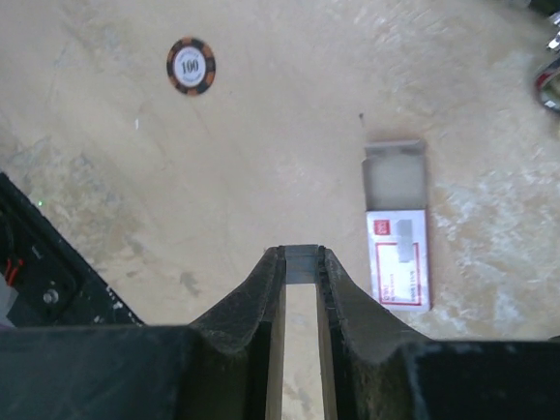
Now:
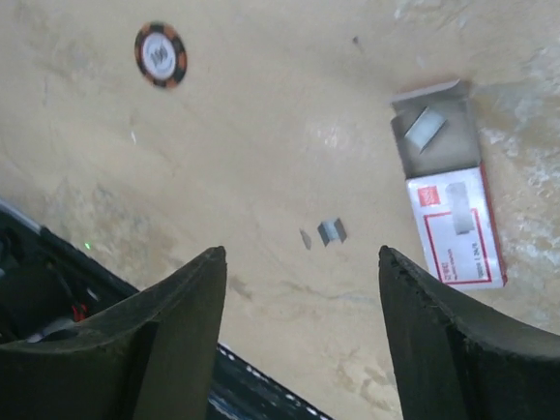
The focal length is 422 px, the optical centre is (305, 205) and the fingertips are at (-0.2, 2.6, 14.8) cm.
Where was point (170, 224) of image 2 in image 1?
[143, 209]
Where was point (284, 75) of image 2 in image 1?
[295, 121]
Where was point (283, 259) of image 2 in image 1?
[240, 269]
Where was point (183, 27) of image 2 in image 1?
[220, 52]
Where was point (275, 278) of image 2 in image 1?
[226, 283]
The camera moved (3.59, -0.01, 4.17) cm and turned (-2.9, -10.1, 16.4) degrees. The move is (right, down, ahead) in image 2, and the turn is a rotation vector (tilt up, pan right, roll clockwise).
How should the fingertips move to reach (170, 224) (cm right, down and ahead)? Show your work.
Match in image 1: (143, 209)
Lens distortion: small
Without the rotation = (143, 209) rotated by (2.9, 10.1, -16.4) degrees = (227, 221)
Shift in x = 227 − 170 = 57 px
Pixels from centre = 227 − 305 = -78 px
Depth = (focal length × move right − pixels from centre × move ahead) / shift = (422 × 3.59 − (-78) × 4.17) / 57 = (1514.98 − (-325.26)) / 57 = 1840.24 / 57 = 32.3 cm
Right of the camera = (x − centre x) × depth / focal length = (170 − 305) × 32.3 / 422 = -10.3 cm
Down from the camera = (y − centre y) × depth / focal length = (224 − 205) × 32.3 / 422 = 1.5 cm
From the fingertips = (right, down, depth) − fingertips = (-10.3, 1.5, 32.3) − (-0.2, 2.6, 14.8) = (-10.1, -1.1, 17.5) cm
Between the fingers? no
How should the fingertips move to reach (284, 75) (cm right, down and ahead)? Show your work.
Match in image 1: (295, 121)
Lens distortion: small
Without the rotation = (295, 121) rotated by (2.9, 10.1, -16.4) degrees = (342, 94)
Shift in x = 342 − 284 = 58 px
Pixels from centre = 342 − 305 = 37 px
Depth = (focal length × move right − pixels from centre × move ahead) / shift = (422 × 3.59 − 37 × 4.17) / 58 = (1514.98 − 154.29) / 58 = 1360.69 / 58 = 23.5 cm
Right of the camera = (x − centre x) × depth / focal length = (284 − 305) × 23.5 / 422 = -1.2 cm
Down from the camera = (y − centre y) × depth / focal length = (75 − 205) × 23.5 / 422 = -7.2 cm
From the fingertips = (right, down, depth) − fingertips = (-1.2, -7.2, 23.5) − (-0.2, 2.6, 14.8) = (-1.0, -9.8, 8.7) cm
Between the fingers? no
